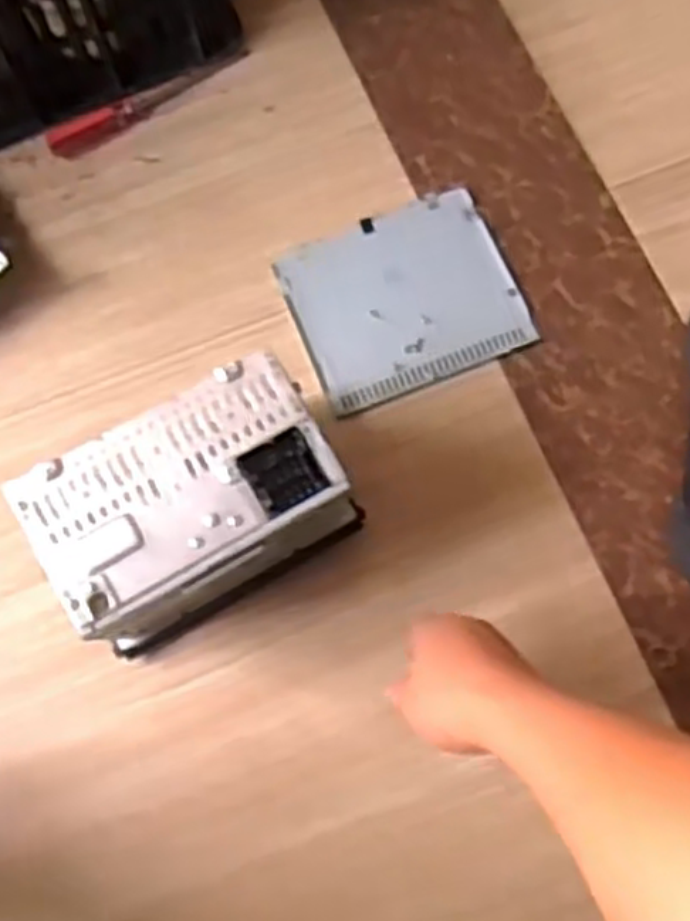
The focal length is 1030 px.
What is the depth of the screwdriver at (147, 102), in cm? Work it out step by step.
Opposite edges: (43, 140), (245, 54)
True size across the line of sight ≈ 19.4 cm
Apparent size = √((245 - 43)² + (140 - 54)²) = 220 px
Depth = focal length × true size / apparent size = 1030 × 19.4 / 220 = 90.8 cm
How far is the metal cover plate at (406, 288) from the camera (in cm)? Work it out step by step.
Opposite edges: (303, 346), (506, 261)
True size across the line of sight ≈ 17.9 cm
Apparent size = √((506 - 303)² + (346 - 261)²) = 220 px
Depth = focal length × true size / apparent size = 1030 × 17.9 / 220 = 83.8 cm
